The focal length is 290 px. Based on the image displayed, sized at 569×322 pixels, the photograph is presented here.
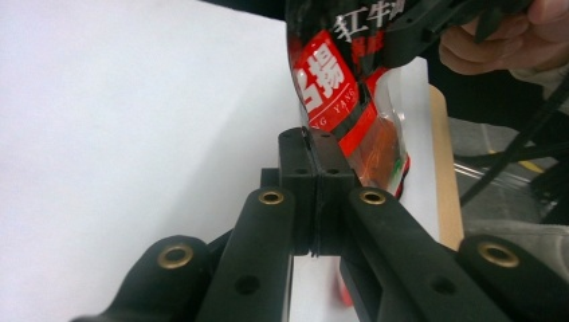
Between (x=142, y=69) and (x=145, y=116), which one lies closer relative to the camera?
(x=145, y=116)

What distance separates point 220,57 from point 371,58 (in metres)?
0.201

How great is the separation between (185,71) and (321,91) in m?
0.202

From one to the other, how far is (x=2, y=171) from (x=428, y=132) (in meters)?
0.326

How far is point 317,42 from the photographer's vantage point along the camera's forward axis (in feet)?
0.330

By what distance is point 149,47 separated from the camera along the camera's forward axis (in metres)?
0.284

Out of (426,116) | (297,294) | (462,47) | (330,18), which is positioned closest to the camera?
(330,18)

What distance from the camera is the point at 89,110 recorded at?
218mm

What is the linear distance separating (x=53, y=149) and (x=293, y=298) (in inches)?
7.14

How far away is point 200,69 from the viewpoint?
275 mm

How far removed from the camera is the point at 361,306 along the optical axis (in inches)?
2.83

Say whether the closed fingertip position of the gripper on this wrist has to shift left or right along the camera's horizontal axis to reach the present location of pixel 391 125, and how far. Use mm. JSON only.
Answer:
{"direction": "right", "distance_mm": 44}

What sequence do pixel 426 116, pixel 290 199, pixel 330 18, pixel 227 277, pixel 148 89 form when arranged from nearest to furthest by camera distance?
pixel 227 277 < pixel 290 199 < pixel 330 18 < pixel 148 89 < pixel 426 116

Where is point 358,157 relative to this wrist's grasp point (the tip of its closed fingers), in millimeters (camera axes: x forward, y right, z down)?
(12, 22, -3)

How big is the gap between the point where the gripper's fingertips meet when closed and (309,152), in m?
0.013

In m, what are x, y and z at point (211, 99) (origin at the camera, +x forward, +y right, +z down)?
(0.250, -0.063, -0.053)

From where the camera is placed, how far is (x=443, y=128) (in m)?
0.292

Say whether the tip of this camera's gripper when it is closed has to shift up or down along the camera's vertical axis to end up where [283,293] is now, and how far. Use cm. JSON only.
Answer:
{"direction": "down", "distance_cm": 2.0}

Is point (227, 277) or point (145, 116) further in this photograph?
point (145, 116)

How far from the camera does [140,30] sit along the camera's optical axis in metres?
0.301

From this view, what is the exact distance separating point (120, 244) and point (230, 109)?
0.132m

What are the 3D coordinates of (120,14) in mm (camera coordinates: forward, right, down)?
(315, -180, -161)

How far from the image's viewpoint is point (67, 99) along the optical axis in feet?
0.727

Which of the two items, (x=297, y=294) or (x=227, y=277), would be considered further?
(x=297, y=294)

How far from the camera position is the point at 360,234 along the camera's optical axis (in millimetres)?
67

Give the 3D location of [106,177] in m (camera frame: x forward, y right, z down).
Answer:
(0.185, -0.114, 0.011)

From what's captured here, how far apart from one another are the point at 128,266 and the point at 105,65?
7.47 inches
